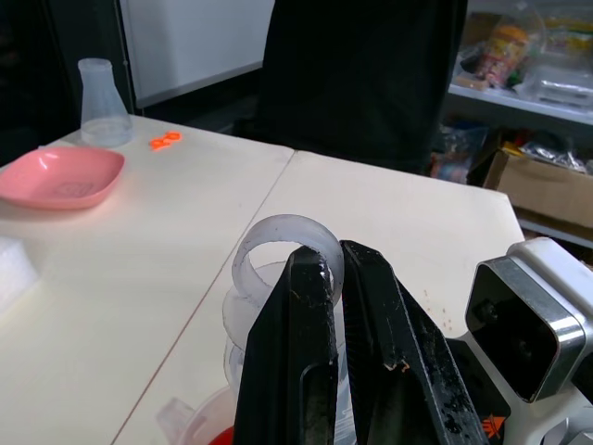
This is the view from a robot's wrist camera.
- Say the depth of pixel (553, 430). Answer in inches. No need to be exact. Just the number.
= 6
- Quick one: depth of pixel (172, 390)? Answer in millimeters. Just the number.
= 304
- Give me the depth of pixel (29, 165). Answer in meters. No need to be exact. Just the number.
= 0.50
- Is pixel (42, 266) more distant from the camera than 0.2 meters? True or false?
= True.
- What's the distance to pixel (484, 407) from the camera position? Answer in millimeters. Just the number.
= 137
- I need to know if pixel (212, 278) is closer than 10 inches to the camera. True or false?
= False.
